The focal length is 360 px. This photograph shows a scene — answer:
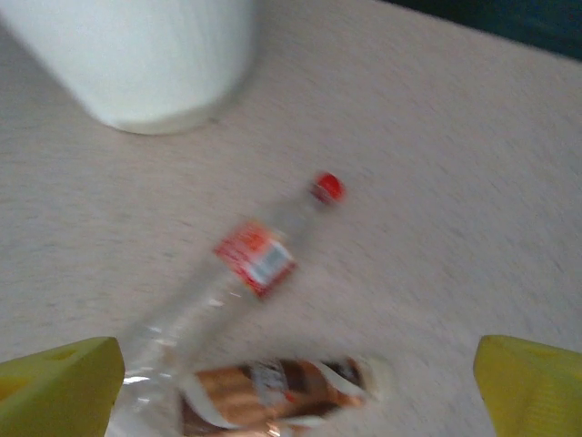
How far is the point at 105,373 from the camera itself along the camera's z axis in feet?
0.281

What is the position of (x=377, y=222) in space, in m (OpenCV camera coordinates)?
(0.086, 0.000, 0.357)

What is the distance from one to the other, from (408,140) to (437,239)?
0.117 m

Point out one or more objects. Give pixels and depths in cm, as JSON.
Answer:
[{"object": "red label", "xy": [255, 258], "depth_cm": 28.0}]

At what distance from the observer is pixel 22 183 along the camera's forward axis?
37.0 cm

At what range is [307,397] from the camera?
0.256 metres

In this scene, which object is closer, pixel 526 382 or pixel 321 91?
pixel 526 382

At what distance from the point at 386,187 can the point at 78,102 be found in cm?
36.3

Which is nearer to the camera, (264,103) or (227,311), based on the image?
(227,311)

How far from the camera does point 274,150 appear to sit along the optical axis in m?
0.387

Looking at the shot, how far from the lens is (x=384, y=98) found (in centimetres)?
41.5

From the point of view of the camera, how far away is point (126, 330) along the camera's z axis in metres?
0.318

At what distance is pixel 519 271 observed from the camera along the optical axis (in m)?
0.340

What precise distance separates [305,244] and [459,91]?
266mm

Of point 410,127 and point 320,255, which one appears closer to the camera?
point 320,255

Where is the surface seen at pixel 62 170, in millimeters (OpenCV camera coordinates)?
(-245, -55, 376)

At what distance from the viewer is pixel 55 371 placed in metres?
0.070

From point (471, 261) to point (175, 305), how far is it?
282 mm
